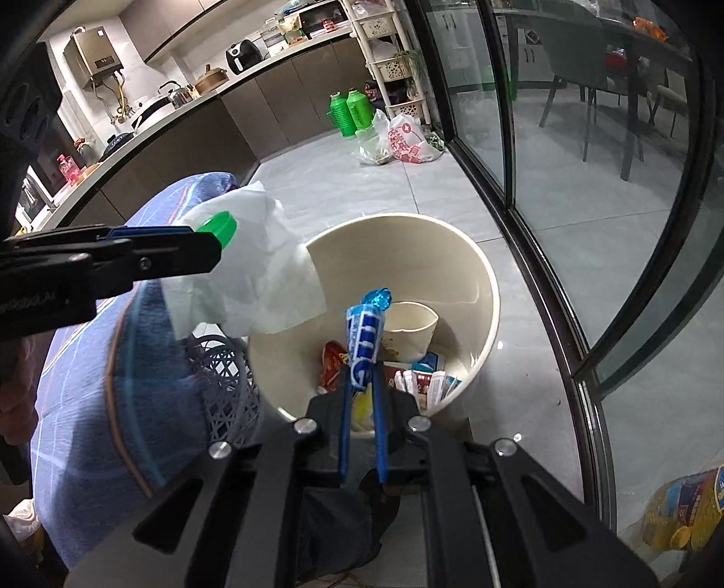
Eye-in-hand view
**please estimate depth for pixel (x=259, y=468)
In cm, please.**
It's about 5.6 cm away.

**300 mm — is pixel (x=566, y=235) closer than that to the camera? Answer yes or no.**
No.

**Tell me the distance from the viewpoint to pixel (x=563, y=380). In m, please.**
I'd say 0.497 m.

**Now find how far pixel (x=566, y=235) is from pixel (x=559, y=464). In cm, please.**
Just about 50.3 cm.

